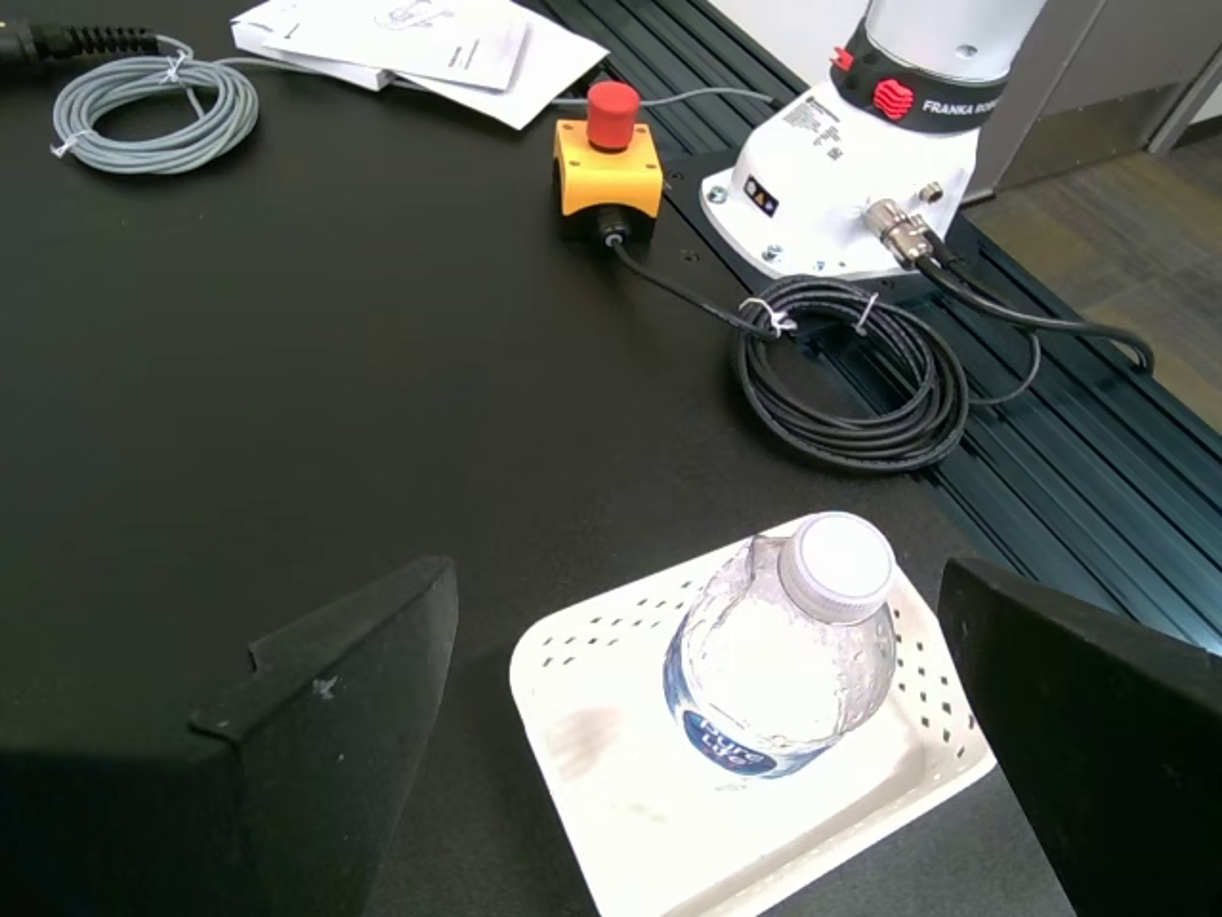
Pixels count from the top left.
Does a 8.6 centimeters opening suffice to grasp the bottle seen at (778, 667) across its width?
Yes.
